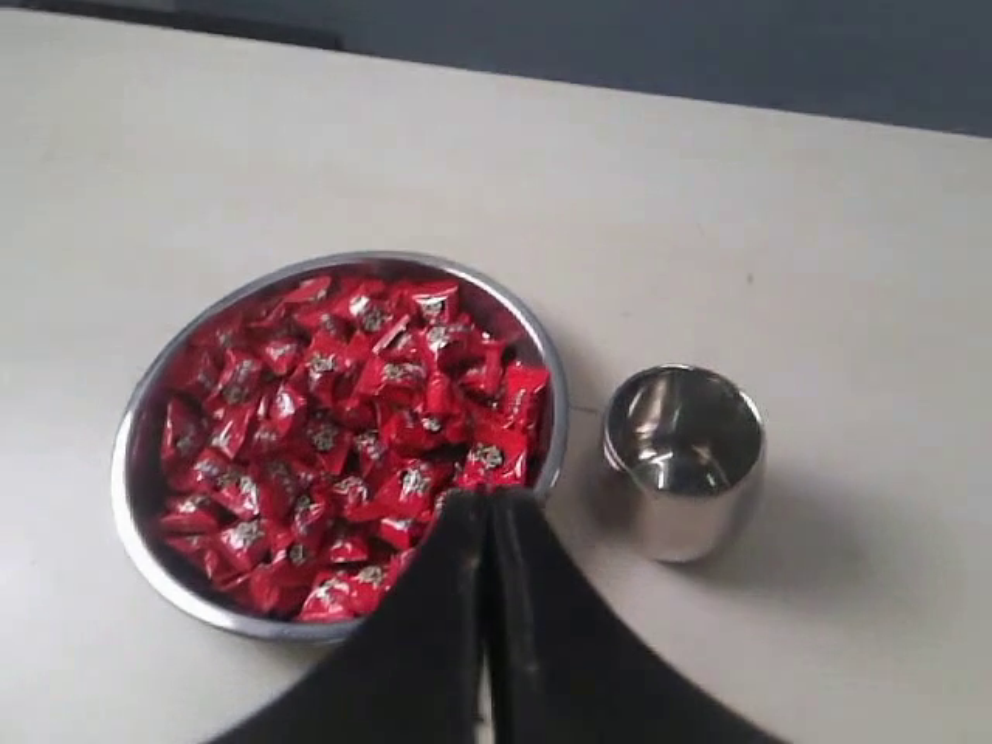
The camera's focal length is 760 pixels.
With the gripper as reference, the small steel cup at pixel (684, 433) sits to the right.
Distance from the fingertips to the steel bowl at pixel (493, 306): 32 cm.
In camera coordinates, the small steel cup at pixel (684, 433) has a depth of 37 cm.
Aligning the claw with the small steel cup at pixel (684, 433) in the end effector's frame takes 10 cm right and 10 cm down.
